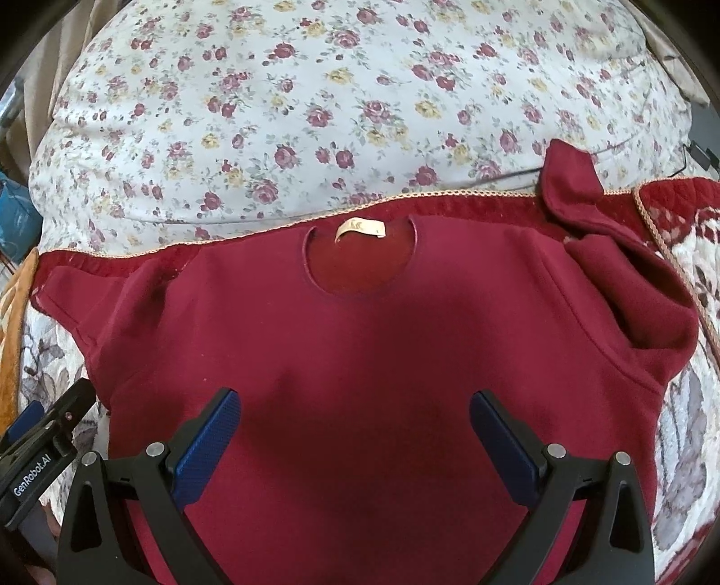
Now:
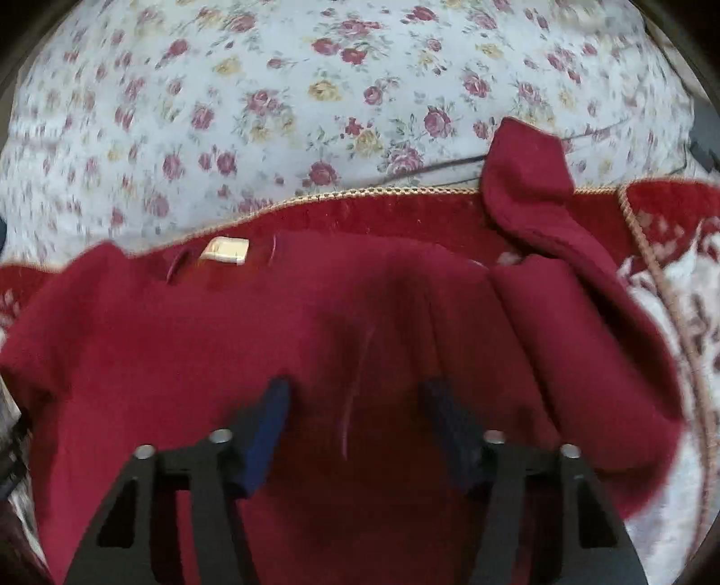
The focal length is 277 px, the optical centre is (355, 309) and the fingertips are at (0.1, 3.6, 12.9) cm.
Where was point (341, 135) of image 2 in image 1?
[442, 146]
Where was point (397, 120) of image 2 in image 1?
[482, 138]
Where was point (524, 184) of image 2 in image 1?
[570, 189]
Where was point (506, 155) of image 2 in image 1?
[556, 167]
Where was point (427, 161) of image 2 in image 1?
[503, 171]
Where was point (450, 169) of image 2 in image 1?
[516, 178]
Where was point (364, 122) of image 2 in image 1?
[459, 137]
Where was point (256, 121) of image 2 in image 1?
[372, 127]
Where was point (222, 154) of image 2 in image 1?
[341, 150]
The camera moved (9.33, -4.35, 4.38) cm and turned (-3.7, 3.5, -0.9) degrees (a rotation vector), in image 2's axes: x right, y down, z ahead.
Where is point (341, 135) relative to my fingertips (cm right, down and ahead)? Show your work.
Match in image 1: (442, 146)
Lens distortion: too large to triangulate
Depth ≈ 20.1 cm
Right of the camera ≈ -1.2 cm
Down from the camera ≈ -14.8 cm
Offset = (right, down, depth) - fingertips = (-1.2, -14.8, 20.1) - (0.1, 3.6, 12.9) = (-1.3, -18.4, 7.2) cm
Would the fingertips close on that exact spot? no
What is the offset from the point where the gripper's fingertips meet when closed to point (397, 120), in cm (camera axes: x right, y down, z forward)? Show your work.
Match in image 1: (482, 138)
Lens distortion: too large to triangulate
Depth ≈ 19.3 cm
Right of the camera ≈ 3.6 cm
Down from the camera ≈ -16.1 cm
Offset = (right, down, depth) - fingertips = (3.6, -16.1, 19.3) - (0.1, 3.6, 12.9) = (3.5, -19.7, 6.4) cm
Would the fingertips close on that exact spot? no
